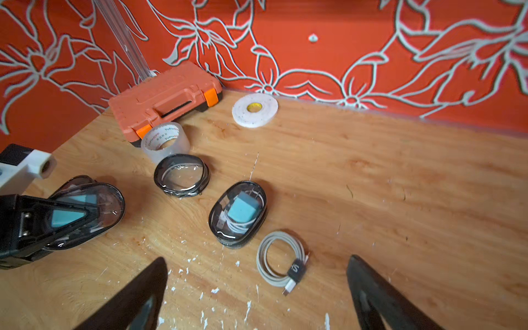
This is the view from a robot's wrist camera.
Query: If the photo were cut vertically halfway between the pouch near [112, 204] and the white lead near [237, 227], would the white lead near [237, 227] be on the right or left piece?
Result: right
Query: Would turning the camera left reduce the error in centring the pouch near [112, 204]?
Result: yes
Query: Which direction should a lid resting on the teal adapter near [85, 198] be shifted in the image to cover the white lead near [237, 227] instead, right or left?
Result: right
